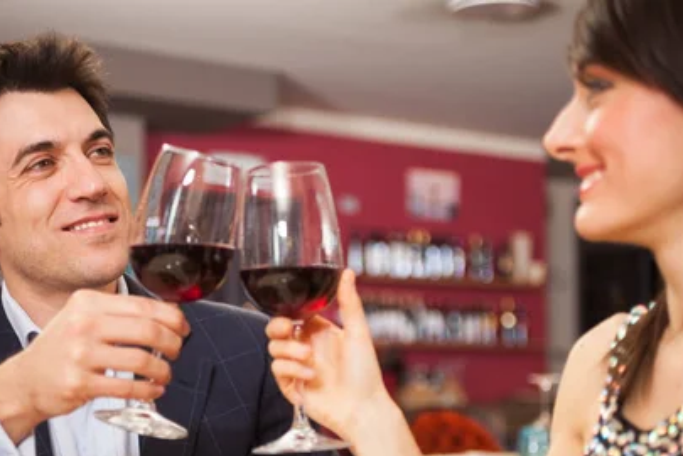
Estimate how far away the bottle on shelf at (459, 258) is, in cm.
982.8
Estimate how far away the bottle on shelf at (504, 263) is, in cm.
1001.6
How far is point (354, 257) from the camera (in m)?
9.234
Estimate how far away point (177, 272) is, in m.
1.307
